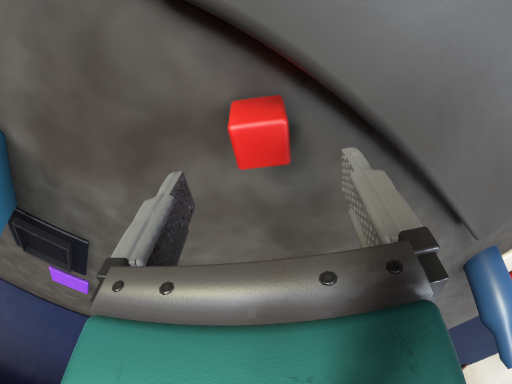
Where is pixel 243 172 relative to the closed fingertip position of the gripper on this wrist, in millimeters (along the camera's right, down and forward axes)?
(-15, -9, 61)

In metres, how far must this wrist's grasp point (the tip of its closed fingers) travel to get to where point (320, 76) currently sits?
0.069

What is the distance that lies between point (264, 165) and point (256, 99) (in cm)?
4.4

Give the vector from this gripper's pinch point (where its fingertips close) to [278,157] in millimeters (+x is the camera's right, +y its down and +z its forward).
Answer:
(9, -14, 4)

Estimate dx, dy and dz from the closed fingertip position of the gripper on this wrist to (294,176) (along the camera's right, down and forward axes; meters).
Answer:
(0.029, -0.006, 0.065)

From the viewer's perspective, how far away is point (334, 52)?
0.103m

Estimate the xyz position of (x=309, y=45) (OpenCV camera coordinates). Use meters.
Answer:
(0.024, -0.066, 0.101)

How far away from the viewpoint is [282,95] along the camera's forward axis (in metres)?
0.162

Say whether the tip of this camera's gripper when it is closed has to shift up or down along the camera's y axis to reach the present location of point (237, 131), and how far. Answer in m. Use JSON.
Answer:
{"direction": "up", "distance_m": 0.027}

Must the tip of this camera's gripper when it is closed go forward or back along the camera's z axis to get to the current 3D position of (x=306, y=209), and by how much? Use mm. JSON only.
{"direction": "forward", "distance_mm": 99}

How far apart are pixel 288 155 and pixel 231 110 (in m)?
0.046

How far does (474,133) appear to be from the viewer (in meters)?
0.131

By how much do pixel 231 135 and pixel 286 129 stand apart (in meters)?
0.032

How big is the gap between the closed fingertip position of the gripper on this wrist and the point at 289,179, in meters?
0.072

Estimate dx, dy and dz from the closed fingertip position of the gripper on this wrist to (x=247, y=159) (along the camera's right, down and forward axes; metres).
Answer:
(-0.010, -0.013, 0.005)

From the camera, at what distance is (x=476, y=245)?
356mm

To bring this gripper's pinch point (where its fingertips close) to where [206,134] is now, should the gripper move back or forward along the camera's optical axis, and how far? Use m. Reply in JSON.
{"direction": "forward", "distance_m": 0.031}

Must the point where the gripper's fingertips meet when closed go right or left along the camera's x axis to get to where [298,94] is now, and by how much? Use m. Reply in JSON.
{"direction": "right", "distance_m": 0.024}

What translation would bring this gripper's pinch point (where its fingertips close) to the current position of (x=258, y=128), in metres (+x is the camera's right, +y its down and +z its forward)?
(-0.003, -0.028, -0.012)

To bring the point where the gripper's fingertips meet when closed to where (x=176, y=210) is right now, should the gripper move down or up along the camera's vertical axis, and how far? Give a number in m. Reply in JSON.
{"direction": "down", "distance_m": 0.018}
